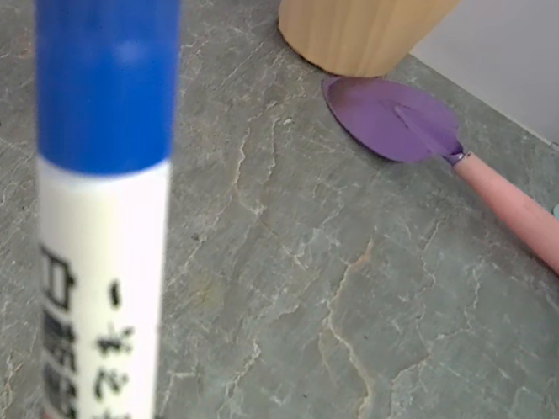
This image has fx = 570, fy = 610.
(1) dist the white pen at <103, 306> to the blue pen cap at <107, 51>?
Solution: 2.4 cm.
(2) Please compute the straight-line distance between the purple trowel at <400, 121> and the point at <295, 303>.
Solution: 17.8 cm.
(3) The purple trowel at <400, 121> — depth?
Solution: 47.3 cm.
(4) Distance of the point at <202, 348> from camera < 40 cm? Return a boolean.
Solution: True
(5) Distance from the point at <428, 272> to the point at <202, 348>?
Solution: 16.8 cm.
